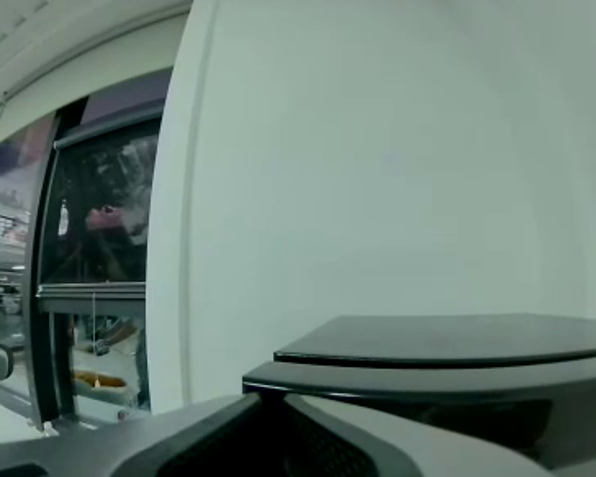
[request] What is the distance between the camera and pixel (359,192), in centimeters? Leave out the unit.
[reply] 55.5
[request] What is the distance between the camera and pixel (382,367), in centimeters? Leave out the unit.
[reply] 12.7
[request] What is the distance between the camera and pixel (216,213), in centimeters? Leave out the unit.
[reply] 56.6
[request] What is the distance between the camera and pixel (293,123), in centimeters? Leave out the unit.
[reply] 60.7
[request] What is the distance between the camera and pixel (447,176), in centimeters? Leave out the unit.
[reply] 55.4
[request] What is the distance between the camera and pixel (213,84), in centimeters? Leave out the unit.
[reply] 66.1
